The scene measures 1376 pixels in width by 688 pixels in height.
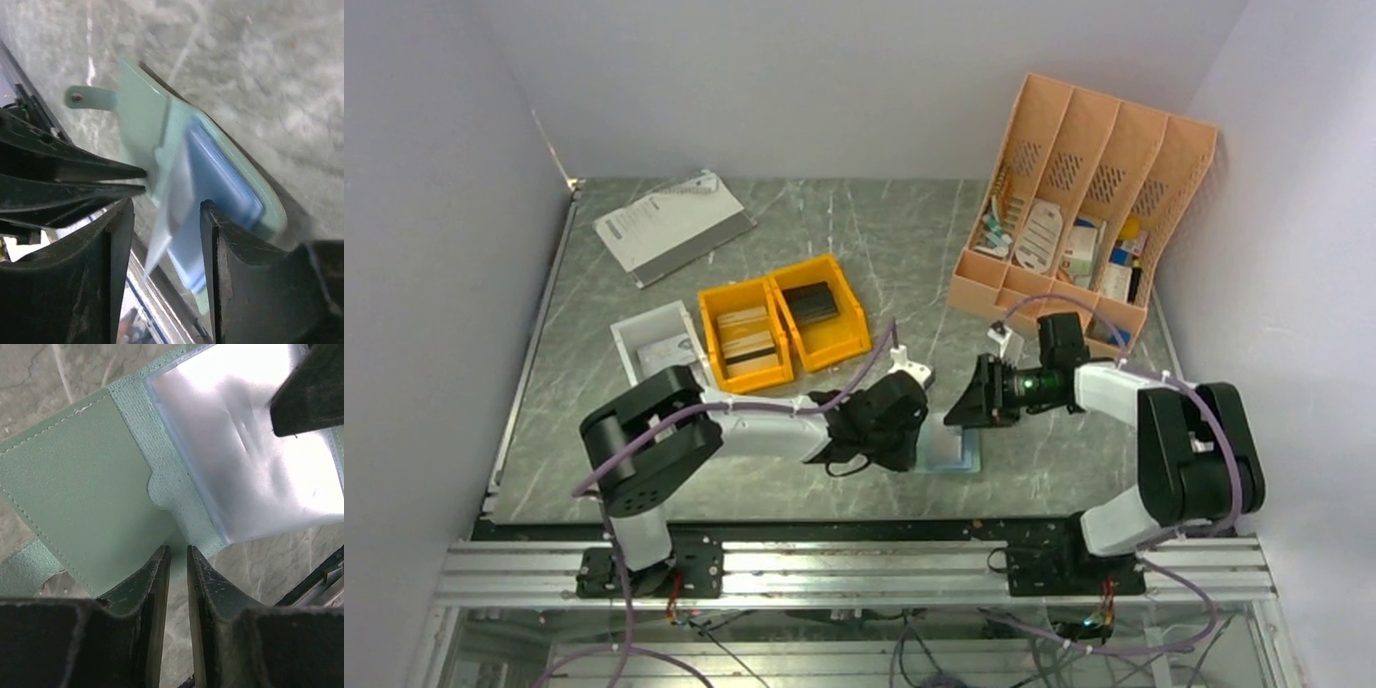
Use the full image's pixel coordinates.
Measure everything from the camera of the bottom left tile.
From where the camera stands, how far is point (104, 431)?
127mm

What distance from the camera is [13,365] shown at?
0.368ft

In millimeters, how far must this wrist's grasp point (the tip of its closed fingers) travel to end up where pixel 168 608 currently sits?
39

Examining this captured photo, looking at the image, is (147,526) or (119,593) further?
(147,526)

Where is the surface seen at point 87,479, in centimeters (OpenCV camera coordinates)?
(-3.9, -1.7, 12.9)

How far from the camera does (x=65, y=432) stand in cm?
12.2

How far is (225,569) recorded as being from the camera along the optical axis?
17.2cm

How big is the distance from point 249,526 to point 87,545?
8.4 centimetres

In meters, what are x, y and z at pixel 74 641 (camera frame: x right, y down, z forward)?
(-0.011, 0.014, 0.032)

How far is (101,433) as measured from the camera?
0.127 m

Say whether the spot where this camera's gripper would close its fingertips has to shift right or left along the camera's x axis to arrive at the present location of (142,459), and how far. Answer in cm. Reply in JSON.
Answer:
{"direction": "left", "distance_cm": 2.0}

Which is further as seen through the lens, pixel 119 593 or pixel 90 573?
pixel 90 573

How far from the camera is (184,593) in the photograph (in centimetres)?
16.7

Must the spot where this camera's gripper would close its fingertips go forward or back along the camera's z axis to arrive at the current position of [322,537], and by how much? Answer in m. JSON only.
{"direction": "forward", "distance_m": 0.043}

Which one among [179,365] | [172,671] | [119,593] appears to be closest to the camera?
[119,593]

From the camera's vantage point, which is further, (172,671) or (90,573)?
(172,671)

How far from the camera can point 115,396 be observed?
4.96 inches

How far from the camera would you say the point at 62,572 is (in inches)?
5.43

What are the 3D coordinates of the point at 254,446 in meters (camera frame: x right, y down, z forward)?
(0.041, -0.034, 0.137)

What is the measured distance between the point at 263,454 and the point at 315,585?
0.452 ft

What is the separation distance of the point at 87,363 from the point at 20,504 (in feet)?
0.220

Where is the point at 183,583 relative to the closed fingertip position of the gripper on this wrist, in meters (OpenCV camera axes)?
(0.001, 0.020, 0.015)

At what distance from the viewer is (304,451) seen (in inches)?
5.50

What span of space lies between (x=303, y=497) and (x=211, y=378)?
0.077 m

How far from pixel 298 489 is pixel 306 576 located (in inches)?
3.25

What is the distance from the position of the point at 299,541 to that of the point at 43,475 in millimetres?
159

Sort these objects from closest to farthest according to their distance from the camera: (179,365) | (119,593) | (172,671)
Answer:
(119,593) < (179,365) < (172,671)
